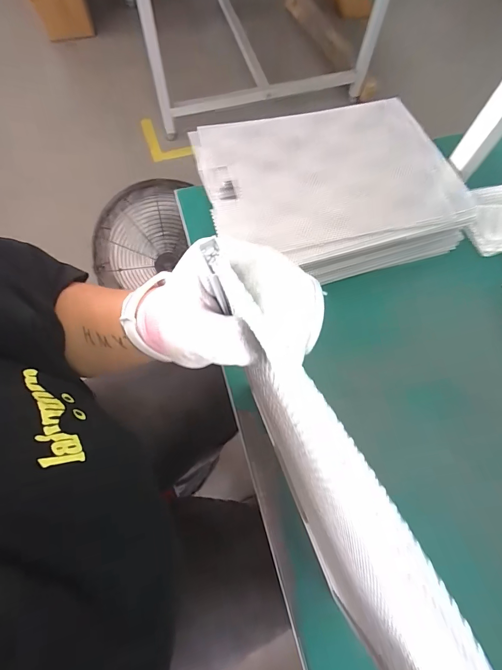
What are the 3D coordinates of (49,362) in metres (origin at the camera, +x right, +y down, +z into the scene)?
(-0.163, 0.022, 0.280)

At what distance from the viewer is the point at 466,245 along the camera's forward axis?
0.535 m

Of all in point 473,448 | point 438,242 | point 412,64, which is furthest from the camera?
point 412,64

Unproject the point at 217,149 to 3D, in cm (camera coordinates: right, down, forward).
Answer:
(-5.1, -28.1, 52.5)

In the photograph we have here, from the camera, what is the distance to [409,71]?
151.5 centimetres

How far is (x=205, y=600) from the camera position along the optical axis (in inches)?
18.60

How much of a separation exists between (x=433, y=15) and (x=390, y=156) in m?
1.382

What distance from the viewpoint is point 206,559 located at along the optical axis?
514mm

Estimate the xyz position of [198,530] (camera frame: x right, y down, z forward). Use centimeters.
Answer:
(-8.4, 31.2, 55.2)

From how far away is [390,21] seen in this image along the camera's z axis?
137.3 centimetres

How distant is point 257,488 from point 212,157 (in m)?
0.466

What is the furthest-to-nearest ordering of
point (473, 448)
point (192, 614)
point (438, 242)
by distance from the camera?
point (438, 242) → point (192, 614) → point (473, 448)

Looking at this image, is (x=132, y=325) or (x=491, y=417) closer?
(x=132, y=325)

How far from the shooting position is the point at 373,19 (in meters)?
1.408

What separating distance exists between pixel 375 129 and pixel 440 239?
0.648ft

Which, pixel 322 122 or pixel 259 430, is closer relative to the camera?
pixel 259 430

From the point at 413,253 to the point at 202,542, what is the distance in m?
0.548

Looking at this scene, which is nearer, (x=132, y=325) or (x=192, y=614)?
(x=132, y=325)

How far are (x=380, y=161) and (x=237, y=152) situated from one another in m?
0.210

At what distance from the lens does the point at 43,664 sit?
175mm

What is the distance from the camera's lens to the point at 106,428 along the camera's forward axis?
29.2 cm

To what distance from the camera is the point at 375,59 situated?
4.926 ft

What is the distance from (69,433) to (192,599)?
369 millimetres
